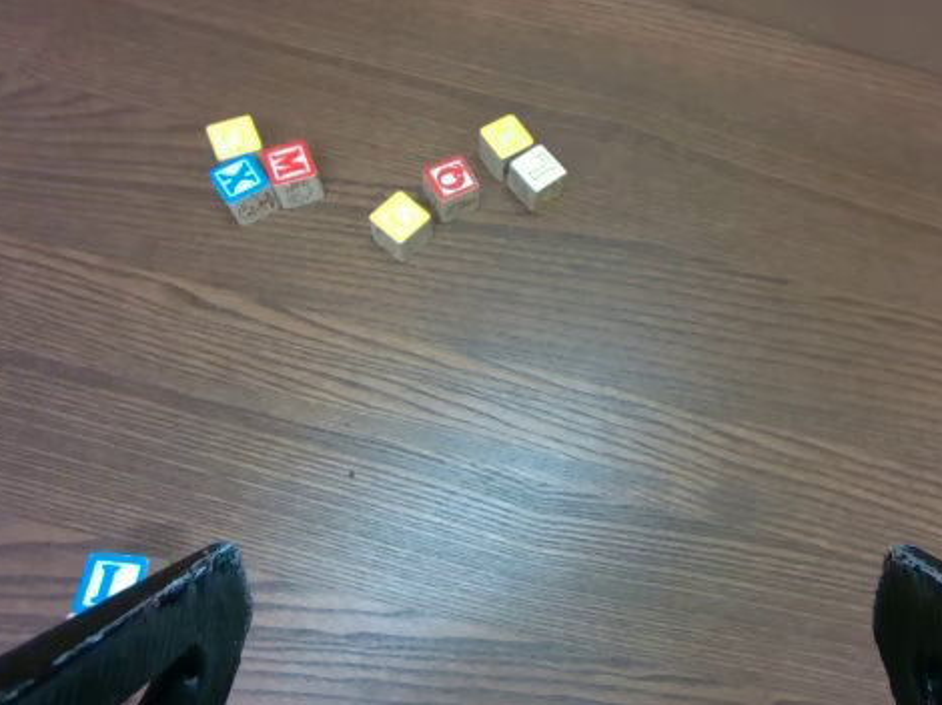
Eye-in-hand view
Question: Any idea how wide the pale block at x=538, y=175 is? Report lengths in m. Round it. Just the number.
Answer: 0.04

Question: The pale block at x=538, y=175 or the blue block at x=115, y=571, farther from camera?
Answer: pale block

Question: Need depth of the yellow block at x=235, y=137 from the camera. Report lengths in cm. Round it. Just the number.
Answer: 44

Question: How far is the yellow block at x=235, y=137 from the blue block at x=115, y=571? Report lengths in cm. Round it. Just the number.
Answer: 28

